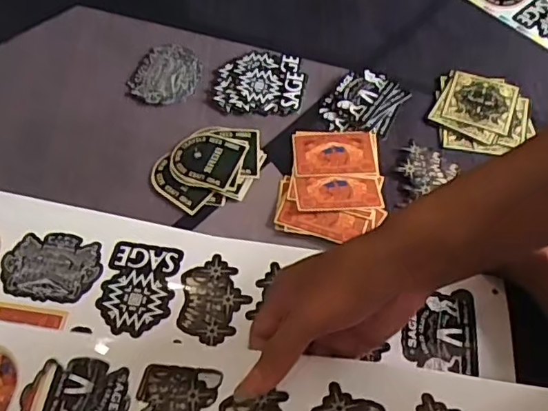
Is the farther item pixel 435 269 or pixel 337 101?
pixel 337 101

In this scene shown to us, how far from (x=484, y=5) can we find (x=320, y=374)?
1.647 ft

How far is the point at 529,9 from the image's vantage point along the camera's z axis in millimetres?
629

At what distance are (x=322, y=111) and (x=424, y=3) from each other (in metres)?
0.214

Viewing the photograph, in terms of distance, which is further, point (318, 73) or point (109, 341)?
point (318, 73)

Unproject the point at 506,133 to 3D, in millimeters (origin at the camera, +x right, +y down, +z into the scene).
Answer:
(232, -72, 540)

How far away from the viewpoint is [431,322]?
41.2 centimetres

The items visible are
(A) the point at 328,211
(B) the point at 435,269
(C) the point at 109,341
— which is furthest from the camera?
(A) the point at 328,211

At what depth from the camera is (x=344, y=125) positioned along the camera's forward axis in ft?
1.802

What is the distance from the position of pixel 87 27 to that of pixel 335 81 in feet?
0.952

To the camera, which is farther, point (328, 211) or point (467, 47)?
point (467, 47)

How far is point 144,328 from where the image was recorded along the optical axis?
407mm

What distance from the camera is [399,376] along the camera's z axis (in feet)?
1.137

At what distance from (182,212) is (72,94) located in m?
0.190

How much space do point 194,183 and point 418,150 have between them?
220mm

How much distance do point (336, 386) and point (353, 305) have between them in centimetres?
6.4

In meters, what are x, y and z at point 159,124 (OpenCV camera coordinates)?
(-0.115, -0.081, 0.543)

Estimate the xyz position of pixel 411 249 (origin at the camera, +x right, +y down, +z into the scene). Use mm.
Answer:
(82, 26, 322)

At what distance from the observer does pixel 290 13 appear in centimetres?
63.1

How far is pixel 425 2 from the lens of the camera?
648 mm

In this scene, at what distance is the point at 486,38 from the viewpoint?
622 millimetres

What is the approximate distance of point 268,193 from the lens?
507 mm

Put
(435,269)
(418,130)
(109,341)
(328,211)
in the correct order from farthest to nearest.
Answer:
(418,130) → (328,211) → (109,341) → (435,269)
